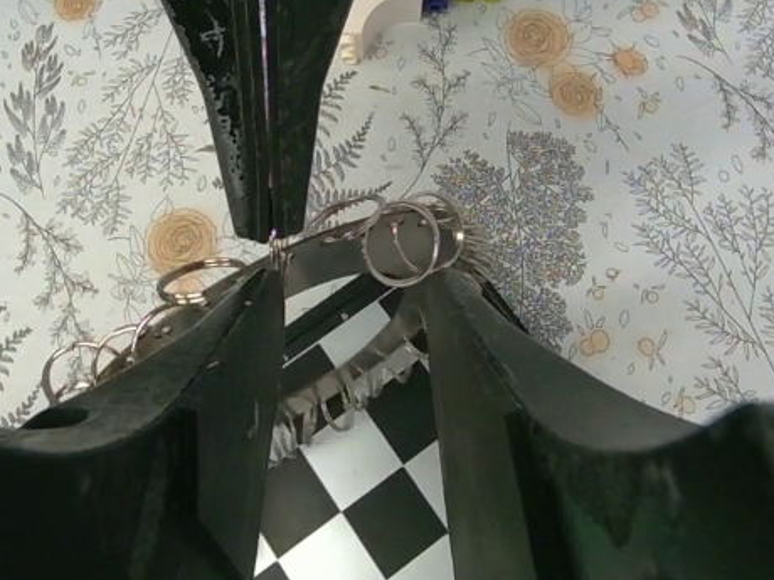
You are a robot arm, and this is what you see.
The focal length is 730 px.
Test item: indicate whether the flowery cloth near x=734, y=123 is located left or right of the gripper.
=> Right.
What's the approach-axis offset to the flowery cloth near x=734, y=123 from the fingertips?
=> About 21.4 cm.
